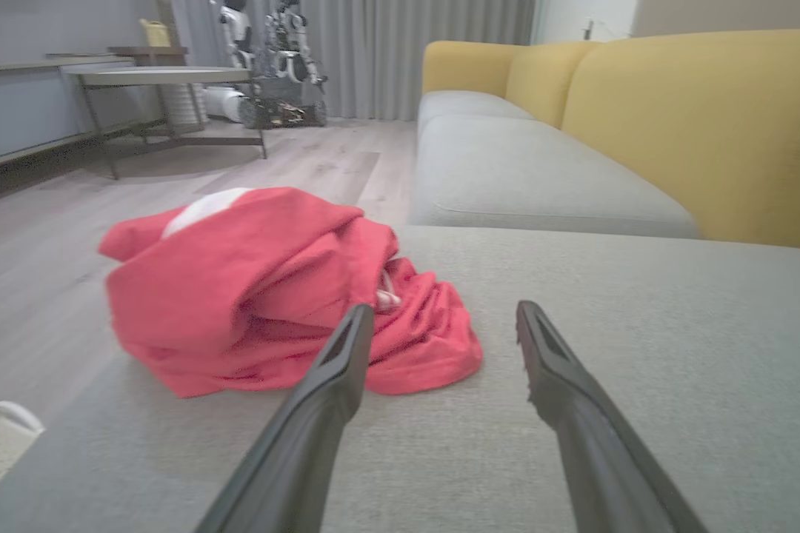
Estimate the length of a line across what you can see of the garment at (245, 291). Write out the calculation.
True size ≈ 22.0 cm
Endpoints: (106, 293), (454, 289)
Size in the image = √((454 − 106)² + (293 − 289)²) = 348 px
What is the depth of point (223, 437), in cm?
21.4
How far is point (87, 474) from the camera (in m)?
0.20
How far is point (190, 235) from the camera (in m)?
0.19
